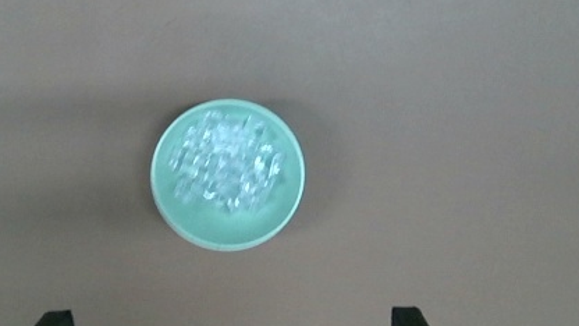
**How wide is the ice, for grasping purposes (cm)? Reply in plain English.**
A gripper closing on the ice needs an opening of about 9.9 cm.

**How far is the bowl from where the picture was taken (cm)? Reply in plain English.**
From where the picture was taken, the bowl is about 49.3 cm away.

